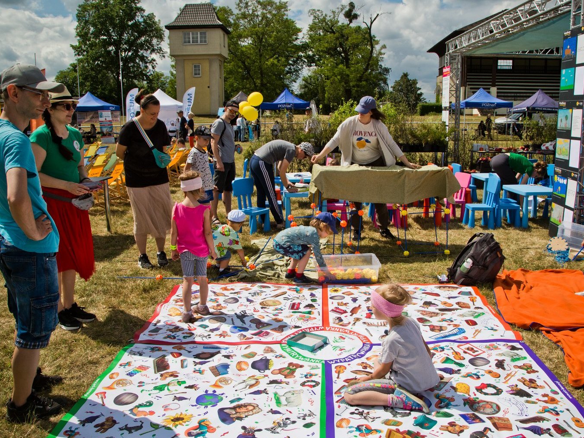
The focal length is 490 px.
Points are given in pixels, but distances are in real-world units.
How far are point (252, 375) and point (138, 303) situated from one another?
1892 millimetres

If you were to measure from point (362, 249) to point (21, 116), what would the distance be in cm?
476

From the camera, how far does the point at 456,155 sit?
1234 centimetres

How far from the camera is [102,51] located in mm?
50921

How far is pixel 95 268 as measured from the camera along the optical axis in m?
6.01

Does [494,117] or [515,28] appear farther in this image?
[494,117]

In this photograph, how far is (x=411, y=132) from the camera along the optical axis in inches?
469

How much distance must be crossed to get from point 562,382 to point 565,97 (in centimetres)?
484

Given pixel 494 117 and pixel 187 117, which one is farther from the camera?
pixel 494 117

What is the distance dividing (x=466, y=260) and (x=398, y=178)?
1.53 m

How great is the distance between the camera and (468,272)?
519 cm

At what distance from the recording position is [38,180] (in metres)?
2.77

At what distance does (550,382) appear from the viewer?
330 centimetres

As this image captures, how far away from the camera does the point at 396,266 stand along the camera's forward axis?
19.6 feet

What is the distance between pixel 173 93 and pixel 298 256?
5477 cm

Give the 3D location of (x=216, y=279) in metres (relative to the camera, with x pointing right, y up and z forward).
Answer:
(-0.87, -0.70, 5.66)

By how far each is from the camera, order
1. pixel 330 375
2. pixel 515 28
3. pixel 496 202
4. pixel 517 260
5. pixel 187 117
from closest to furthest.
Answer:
pixel 330 375 → pixel 517 260 → pixel 496 202 → pixel 515 28 → pixel 187 117

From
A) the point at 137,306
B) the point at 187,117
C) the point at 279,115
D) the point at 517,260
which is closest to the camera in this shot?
the point at 137,306

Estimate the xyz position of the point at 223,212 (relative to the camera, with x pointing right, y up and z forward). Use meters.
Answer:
(-1.25, 0.12, 9.05)

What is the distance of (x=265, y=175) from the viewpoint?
7.43 m

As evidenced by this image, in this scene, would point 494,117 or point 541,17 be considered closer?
point 541,17

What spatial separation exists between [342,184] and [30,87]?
423 cm

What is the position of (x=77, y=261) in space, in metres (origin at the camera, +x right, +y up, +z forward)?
(-1.77, -0.35, 4.13)
